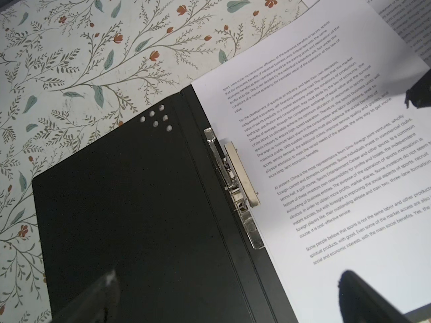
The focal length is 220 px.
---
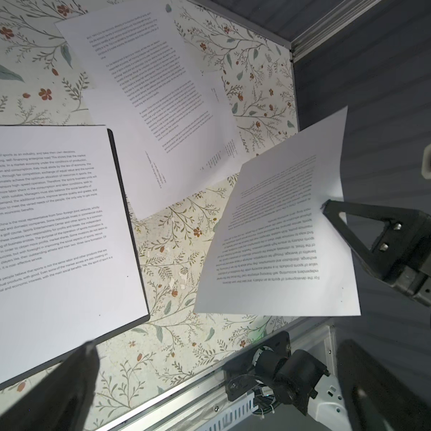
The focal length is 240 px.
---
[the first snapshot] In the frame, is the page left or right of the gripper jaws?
right
